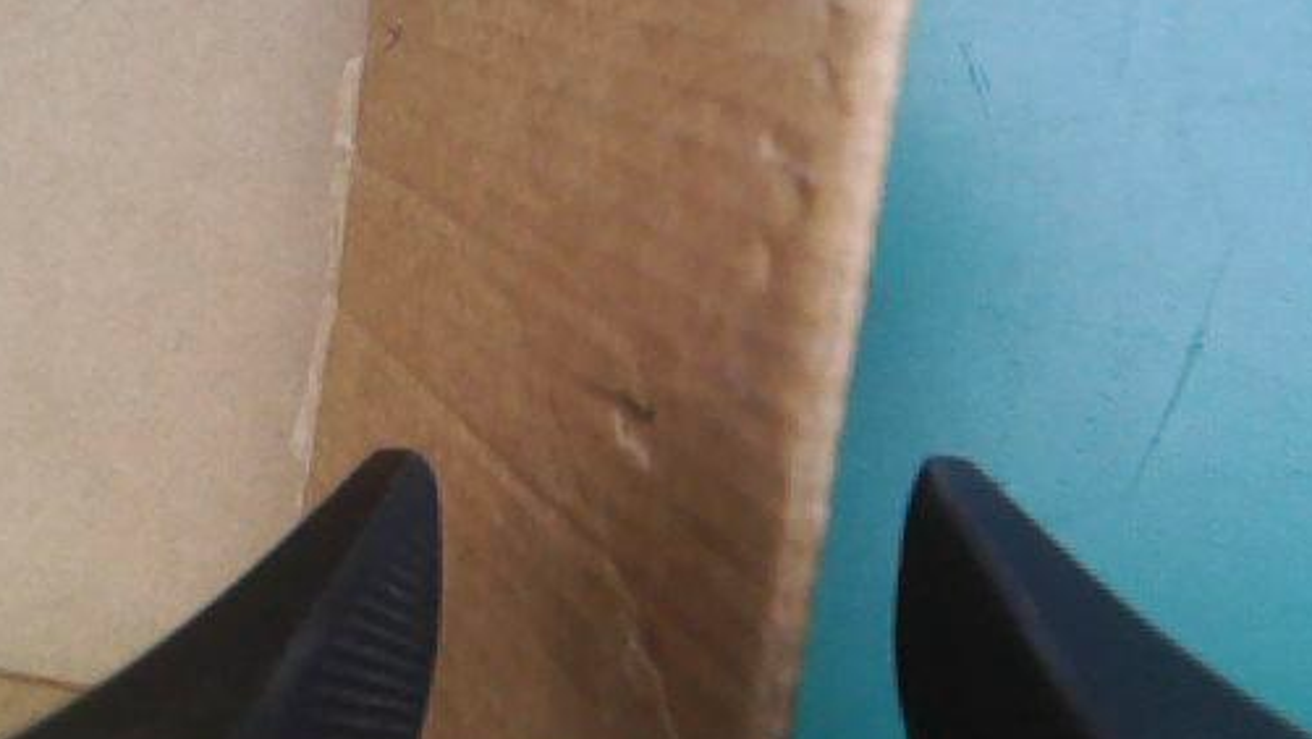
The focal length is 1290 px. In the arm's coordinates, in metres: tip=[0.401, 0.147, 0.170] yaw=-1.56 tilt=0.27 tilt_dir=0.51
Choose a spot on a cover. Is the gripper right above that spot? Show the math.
Cover: pixel (632, 163)
Spot straight below the gripper: (669, 546)
Offset right in the image ≈ -0.005 m
Offset up in the image ≈ 0.036 m
Image right, in the arm's axes = (cos(yaw), sin(yaw)) = (cos(-1.56), sin(-1.56)) = (0.011, -1.000)
Image up, in the arm's axes = (-sin(yaw), cos(yaw)) = (1.000, 0.011)
Move = offset right * image right + offset up * image up = -0.005 * (0.011, -1.000) + 0.036 * (1.000, 0.011) = (0.036, 0.005) m
Goal = tip + move = (0.401, 0.147) + (0.036, 0.005) = (0.437, 0.152) m
Length of the move = sqrt(0.036^2 + 0.005^2) = 0.036 m
Lined up (within 0.02 m)? 0.036 >= 0.02, so no
